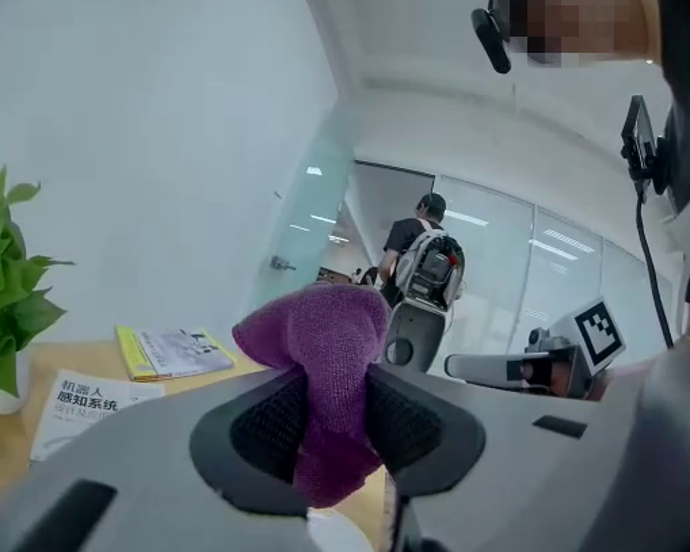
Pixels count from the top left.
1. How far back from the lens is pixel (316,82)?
Looks like 41.6 inches.
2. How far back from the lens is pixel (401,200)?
Looks like 97.9 inches.
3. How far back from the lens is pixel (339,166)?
Looks like 69.4 inches.
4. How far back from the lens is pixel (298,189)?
Looks like 52.8 inches.
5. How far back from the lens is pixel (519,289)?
Looks like 66.7 inches.
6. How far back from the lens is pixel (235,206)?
Looks like 35.6 inches.
